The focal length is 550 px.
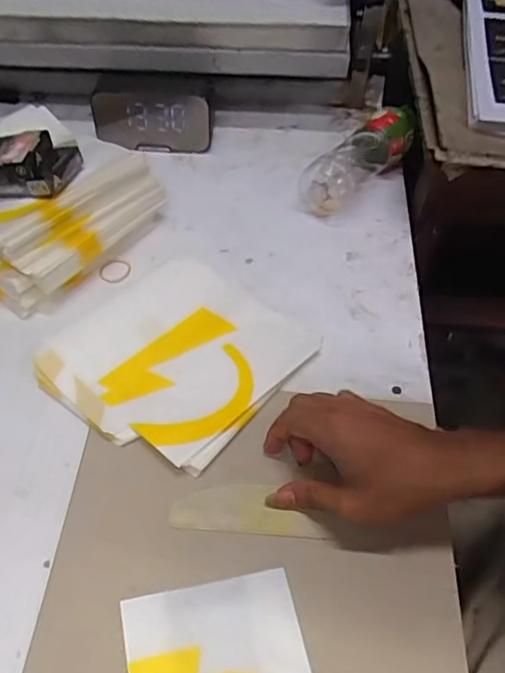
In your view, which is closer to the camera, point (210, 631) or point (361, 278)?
point (210, 631)

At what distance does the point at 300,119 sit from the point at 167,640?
67.9cm

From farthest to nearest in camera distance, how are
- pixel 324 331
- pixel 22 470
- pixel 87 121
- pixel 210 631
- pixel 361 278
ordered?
pixel 87 121 > pixel 361 278 > pixel 324 331 > pixel 22 470 > pixel 210 631

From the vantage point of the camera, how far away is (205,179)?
0.69 meters

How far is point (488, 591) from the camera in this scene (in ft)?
1.55

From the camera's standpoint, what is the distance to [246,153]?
0.74 meters

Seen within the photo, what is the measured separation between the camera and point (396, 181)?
68.1 cm

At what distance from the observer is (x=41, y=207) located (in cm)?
51.4

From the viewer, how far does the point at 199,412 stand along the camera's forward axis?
444 millimetres

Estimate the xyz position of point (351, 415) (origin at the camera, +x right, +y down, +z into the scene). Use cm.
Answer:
(6.7, 5.6, 38.0)

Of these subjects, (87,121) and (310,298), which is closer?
(310,298)

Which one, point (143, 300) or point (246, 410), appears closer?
point (246, 410)

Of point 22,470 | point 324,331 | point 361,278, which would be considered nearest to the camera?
point 22,470

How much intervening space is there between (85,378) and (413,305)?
1.062 feet

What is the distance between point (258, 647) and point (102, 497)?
159 mm

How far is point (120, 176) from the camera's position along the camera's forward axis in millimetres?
557

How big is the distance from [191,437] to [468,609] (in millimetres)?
283

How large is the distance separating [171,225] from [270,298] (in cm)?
15.8

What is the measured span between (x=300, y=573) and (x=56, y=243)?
1.188 ft

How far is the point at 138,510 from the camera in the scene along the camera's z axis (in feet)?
1.30

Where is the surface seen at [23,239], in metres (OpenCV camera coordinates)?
(-0.208, -0.087, 0.493)

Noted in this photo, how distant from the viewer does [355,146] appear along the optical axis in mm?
641

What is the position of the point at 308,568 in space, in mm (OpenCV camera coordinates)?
(41, 168, 383)
